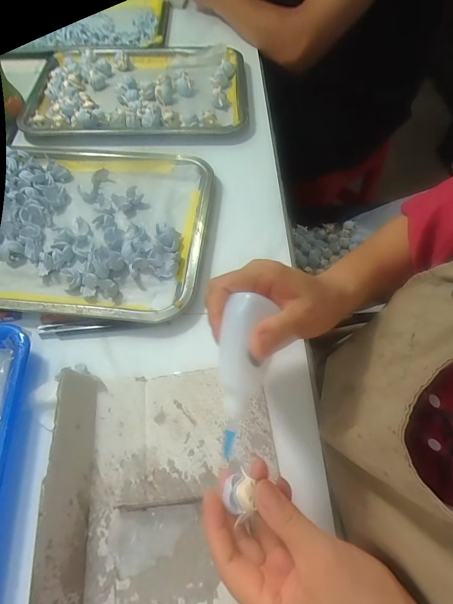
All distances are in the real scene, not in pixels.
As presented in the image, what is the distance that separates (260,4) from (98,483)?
0.784 meters

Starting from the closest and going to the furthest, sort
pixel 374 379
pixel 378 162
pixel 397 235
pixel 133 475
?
pixel 374 379
pixel 133 475
pixel 397 235
pixel 378 162

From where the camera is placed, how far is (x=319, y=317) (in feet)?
0.807

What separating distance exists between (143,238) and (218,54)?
0.451m

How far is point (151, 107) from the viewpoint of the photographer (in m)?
0.529

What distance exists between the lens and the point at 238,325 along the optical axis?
22.6 cm

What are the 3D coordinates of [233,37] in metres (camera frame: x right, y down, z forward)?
(0.015, -0.574, 0.744)

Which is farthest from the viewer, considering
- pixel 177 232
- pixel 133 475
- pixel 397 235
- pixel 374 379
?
pixel 177 232

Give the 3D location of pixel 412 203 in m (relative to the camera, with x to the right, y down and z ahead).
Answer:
(0.195, -0.104, 0.360)

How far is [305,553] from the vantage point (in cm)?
19.9

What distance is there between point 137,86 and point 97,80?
71mm

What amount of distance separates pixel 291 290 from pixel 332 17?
2.122ft

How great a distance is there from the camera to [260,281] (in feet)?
0.785

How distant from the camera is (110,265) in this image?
385mm

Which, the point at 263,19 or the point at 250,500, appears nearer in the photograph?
the point at 250,500

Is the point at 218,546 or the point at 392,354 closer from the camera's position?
the point at 218,546

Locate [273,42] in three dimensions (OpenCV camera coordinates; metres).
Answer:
(0.100, -0.551, 0.728)

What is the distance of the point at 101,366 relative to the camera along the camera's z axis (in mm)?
339

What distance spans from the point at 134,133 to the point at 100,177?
9.7cm

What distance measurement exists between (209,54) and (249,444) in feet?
2.226

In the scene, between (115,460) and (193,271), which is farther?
(193,271)

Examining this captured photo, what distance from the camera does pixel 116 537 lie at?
26.1 centimetres

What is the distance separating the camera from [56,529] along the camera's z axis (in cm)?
23.6
